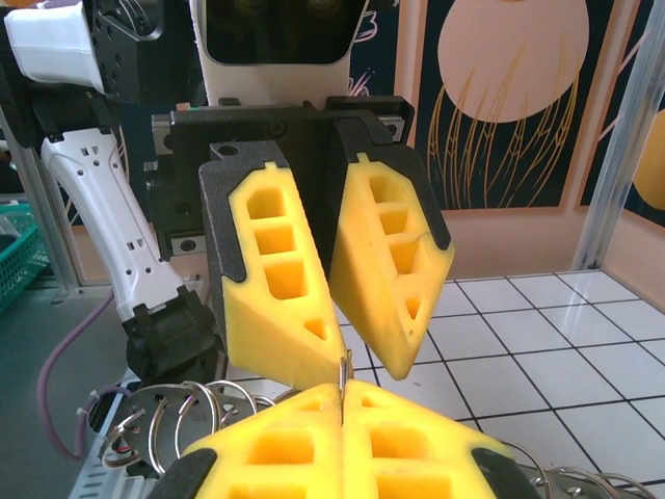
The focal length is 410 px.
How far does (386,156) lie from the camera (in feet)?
0.443

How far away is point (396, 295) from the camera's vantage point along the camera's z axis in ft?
0.362

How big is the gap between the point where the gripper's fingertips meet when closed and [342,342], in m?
0.015

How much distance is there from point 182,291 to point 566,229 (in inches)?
29.83

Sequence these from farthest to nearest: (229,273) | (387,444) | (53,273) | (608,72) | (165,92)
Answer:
(53,273), (608,72), (165,92), (229,273), (387,444)

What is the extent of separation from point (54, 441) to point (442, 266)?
1.386ft

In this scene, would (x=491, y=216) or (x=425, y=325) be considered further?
(x=491, y=216)

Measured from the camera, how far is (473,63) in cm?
67.1

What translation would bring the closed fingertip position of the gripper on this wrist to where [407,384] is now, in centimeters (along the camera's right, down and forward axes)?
(9.6, 13.5, 44.0)

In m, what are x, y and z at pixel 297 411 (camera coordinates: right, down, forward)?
(-0.006, 0.029, 0.076)

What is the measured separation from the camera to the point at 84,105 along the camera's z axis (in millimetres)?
407

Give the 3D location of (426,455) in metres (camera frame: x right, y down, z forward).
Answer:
(0.016, 0.034, 0.069)

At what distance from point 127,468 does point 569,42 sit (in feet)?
2.849

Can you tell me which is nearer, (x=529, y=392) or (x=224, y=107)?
(x=224, y=107)

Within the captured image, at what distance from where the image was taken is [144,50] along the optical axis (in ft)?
0.684

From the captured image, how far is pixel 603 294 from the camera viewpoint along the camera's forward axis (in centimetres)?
72.0

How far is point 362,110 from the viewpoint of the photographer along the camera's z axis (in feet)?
0.501

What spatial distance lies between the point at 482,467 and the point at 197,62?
0.235m

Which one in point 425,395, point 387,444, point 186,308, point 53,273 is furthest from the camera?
point 53,273

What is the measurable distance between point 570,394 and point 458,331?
0.553ft

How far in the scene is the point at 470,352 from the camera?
1.925ft

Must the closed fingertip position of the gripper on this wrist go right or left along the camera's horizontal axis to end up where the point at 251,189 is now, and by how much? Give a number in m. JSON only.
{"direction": "left", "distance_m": 0.025}

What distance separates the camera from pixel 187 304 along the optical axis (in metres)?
0.442

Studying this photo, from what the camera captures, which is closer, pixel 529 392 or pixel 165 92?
pixel 165 92

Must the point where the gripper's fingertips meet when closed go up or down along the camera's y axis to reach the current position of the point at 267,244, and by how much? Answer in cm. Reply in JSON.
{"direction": "up", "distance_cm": 3.7}

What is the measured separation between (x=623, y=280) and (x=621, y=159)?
0.756ft

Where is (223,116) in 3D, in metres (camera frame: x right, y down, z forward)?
(-0.035, -0.044, 0.131)
